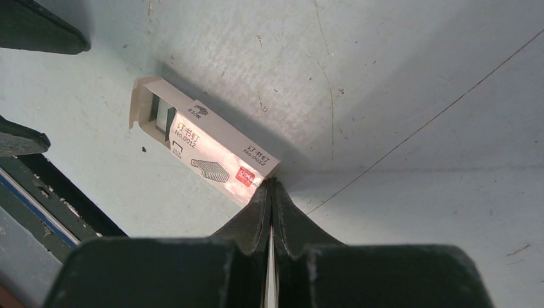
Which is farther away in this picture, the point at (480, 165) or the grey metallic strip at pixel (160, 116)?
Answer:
the grey metallic strip at pixel (160, 116)
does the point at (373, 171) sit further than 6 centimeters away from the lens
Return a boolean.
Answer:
true
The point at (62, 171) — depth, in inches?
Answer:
~9.5 inches
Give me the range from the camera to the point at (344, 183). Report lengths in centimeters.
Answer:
~13.4 centimeters
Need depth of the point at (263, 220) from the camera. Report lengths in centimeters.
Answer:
~9.1 centimeters
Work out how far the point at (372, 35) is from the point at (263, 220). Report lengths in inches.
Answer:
~3.1 inches
